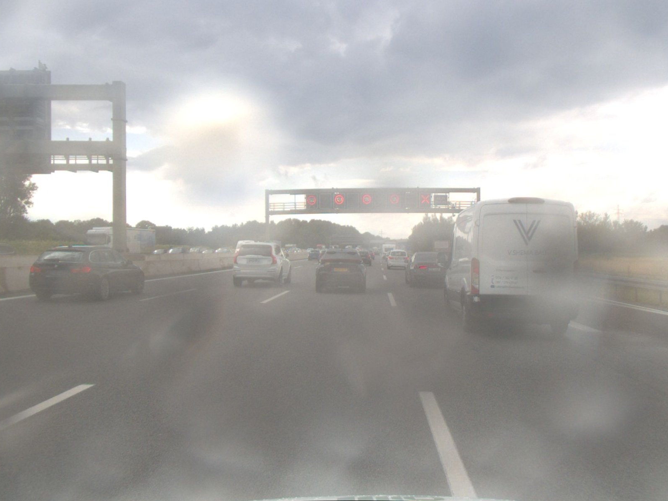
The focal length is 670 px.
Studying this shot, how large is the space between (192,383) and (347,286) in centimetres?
1521

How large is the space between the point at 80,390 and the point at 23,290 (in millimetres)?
10253

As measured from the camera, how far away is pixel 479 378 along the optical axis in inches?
323

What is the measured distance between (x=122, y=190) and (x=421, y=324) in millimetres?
26198

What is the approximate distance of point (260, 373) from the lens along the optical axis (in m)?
8.44

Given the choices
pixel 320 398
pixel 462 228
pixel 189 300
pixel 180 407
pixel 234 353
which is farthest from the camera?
pixel 189 300

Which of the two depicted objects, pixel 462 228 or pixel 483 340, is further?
pixel 462 228

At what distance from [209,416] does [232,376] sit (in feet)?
5.94

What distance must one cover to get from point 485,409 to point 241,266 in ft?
64.0

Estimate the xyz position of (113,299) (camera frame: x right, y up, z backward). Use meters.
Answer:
(-6.51, -1.39, -20.13)

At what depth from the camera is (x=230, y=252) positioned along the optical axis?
25.6 meters

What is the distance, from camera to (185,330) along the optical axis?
42.5 feet

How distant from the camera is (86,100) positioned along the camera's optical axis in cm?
3678

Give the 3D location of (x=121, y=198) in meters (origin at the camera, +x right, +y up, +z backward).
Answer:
(-11.42, 2.69, -36.59)

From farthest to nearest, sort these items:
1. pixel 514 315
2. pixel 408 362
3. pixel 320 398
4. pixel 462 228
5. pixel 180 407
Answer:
pixel 462 228 > pixel 514 315 > pixel 408 362 > pixel 320 398 > pixel 180 407

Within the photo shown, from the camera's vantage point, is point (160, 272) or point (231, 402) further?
point (160, 272)

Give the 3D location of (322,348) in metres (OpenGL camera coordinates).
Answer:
(-0.17, -1.47, -10.58)

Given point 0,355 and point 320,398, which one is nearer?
point 320,398

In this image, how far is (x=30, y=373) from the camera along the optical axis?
8344 millimetres

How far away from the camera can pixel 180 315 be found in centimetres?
1570

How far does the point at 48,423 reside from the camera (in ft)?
20.4

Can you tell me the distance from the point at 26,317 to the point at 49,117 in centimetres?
2600

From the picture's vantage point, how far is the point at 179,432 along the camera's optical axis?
5.74 meters
